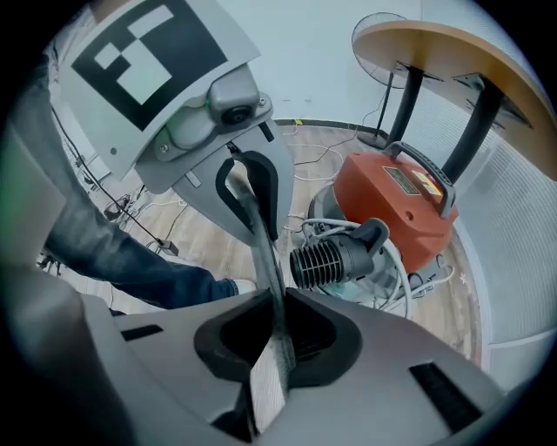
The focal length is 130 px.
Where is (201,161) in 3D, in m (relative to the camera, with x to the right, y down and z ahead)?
(-0.057, -0.044, 0.080)

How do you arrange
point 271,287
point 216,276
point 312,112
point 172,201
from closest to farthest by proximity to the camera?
point 271,287
point 216,276
point 172,201
point 312,112

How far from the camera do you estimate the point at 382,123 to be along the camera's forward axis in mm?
1291

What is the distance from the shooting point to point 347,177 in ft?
0.581

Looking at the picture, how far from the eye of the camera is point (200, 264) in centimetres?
52.6

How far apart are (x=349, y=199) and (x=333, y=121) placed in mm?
1883

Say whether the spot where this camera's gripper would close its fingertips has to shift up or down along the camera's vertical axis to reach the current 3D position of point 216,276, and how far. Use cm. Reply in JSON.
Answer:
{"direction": "down", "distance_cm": 16.9}

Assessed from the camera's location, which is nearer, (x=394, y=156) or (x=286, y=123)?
(x=394, y=156)

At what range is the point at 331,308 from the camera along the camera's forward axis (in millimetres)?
65

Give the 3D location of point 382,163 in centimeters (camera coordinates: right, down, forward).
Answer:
(15.8, -9.4, 16.4)

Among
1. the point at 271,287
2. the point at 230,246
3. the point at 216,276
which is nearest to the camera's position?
the point at 271,287

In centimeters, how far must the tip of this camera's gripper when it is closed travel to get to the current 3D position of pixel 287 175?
10.0

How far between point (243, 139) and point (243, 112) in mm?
25

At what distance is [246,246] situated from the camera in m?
0.566

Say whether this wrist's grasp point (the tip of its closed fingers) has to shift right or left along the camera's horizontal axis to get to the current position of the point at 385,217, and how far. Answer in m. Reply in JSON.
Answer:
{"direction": "right", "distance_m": 0.127}

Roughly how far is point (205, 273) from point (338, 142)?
1516 millimetres

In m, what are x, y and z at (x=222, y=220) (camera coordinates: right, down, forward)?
(-0.053, -0.003, 0.111)

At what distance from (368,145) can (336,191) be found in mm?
1486

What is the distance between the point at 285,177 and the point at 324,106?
189.2 centimetres

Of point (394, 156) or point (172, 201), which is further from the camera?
point (172, 201)

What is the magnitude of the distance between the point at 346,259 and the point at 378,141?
1.808 meters

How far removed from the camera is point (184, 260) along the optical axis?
0.538 meters

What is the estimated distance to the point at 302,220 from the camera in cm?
64.8

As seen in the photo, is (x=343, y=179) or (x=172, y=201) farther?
(x=172, y=201)

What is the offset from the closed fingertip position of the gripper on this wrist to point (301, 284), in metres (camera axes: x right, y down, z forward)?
(0.031, 0.017, 0.037)

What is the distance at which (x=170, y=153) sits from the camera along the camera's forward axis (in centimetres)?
6.1

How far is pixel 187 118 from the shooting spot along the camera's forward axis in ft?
0.177
